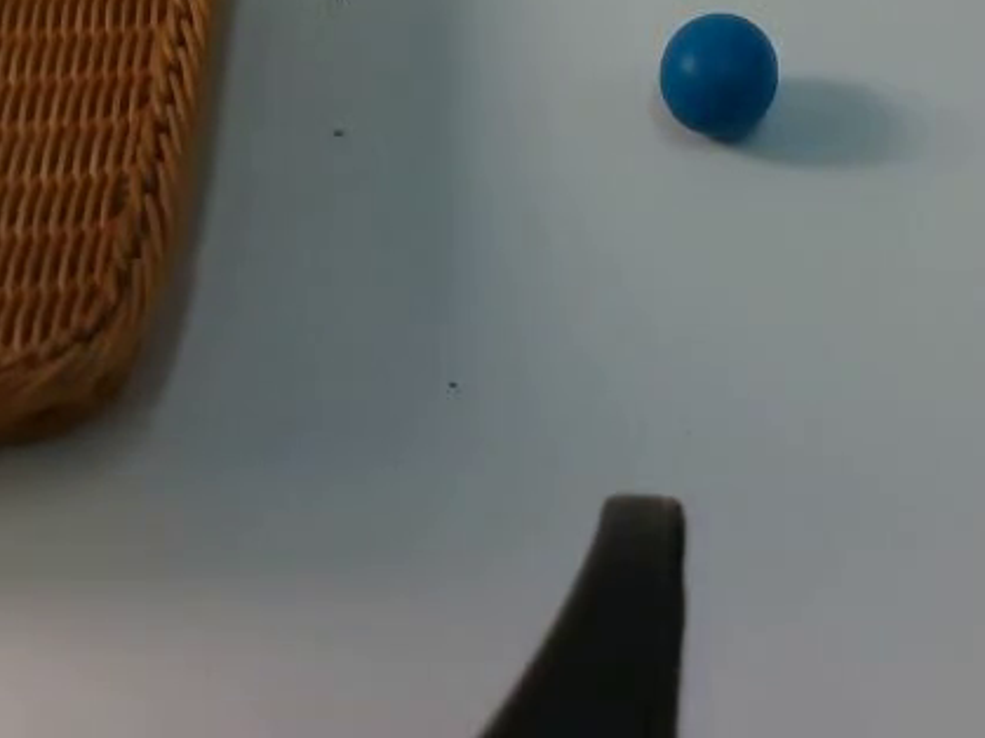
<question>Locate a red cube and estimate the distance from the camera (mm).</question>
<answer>not in view</answer>
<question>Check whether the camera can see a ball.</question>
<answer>yes</answer>
